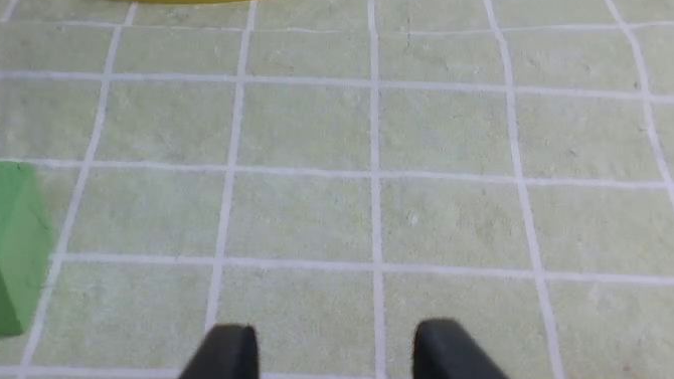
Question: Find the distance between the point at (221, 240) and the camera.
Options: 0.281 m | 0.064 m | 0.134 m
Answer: 0.281 m

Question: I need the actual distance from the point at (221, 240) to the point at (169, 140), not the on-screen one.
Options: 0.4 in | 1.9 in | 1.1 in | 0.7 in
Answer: 1.9 in

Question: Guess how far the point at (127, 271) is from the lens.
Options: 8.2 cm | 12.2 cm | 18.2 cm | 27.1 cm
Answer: 27.1 cm

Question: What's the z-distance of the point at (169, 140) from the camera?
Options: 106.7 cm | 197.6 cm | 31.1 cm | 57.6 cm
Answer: 31.1 cm

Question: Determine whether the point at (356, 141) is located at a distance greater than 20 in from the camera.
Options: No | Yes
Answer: No

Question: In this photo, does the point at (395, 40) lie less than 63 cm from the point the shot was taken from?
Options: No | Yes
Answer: Yes

